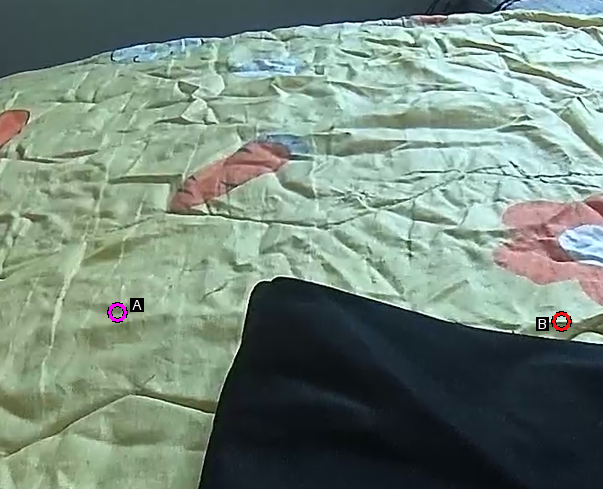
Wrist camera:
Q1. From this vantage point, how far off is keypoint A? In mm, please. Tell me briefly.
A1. From the lens, keypoint A is about 284 mm away.

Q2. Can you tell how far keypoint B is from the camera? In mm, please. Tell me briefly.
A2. The camera sees keypoint B at a depth of 245 mm.

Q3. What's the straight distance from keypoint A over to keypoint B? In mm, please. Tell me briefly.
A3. Keypoint B lies at a distance from keypoint A of about 183 mm.

